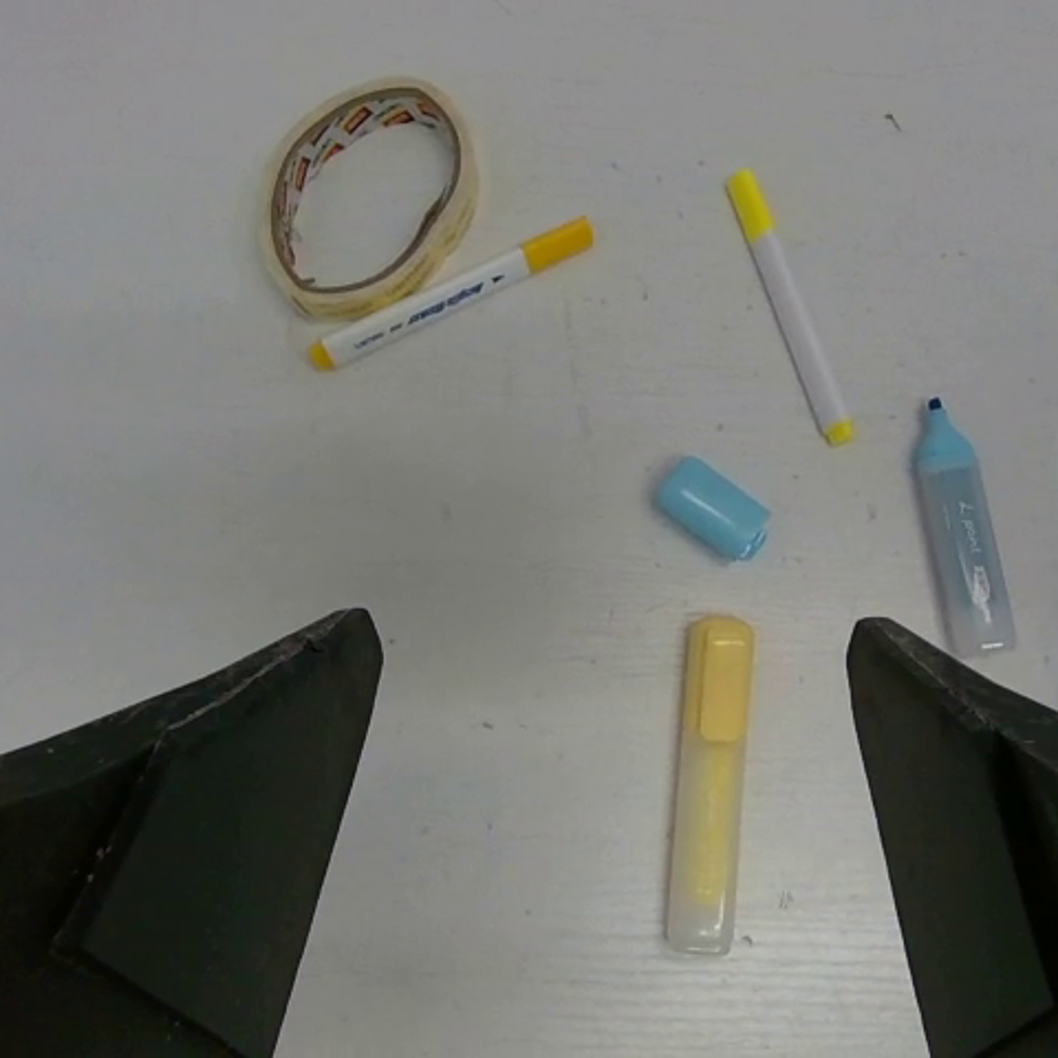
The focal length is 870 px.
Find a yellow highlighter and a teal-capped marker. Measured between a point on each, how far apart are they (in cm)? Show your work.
Yellow highlighter: at (717, 640), depth ~ 31.6 cm
Teal-capped marker: at (977, 616), depth ~ 33.0 cm
Gap in the image plane ~ 10.1 cm
Depth gap = 33.0 - 31.6 = 1.4 cm
Distance = sqrt(gap in the image plane**2 + depth gap**2) = sqrt(10.1**2 + 1.4**2) = 10.2 cm
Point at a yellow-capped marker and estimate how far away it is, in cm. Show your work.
Position in the image: (757, 221)
Edges: (738, 172), (842, 443)
Size in pixels = sqrt((842 - 738)**2 + (443 - 172)**2) = 290 px
True size ~ 12.4 cm
Depth = focal length * true size / size in pixels = 870 * 12.4 / 290 = 37.2 cm
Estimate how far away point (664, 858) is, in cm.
31.5
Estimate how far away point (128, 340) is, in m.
0.337
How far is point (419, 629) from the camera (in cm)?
32.4
